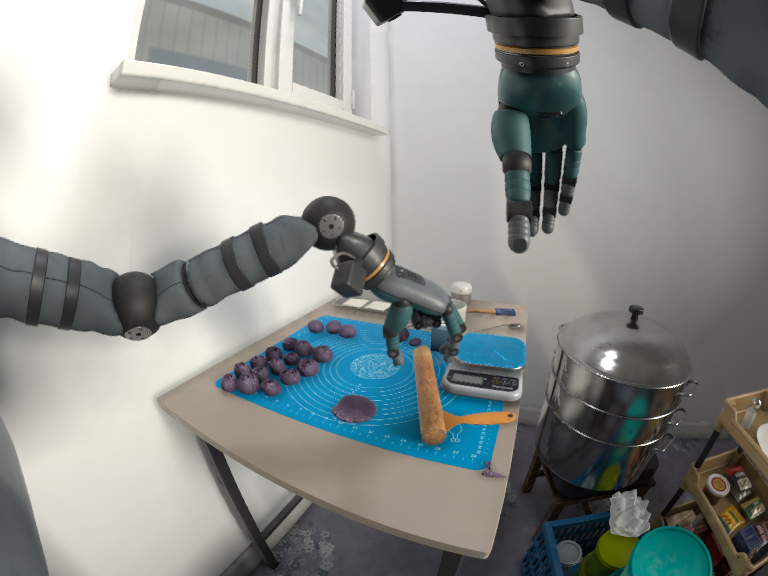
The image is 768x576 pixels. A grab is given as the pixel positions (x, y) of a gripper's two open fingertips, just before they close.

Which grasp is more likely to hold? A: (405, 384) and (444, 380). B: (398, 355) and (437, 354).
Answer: A

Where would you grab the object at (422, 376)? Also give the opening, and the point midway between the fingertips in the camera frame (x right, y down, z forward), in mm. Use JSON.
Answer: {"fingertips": [[409, 392], [441, 392]], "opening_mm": 53, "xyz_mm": [70, 176, 525]}

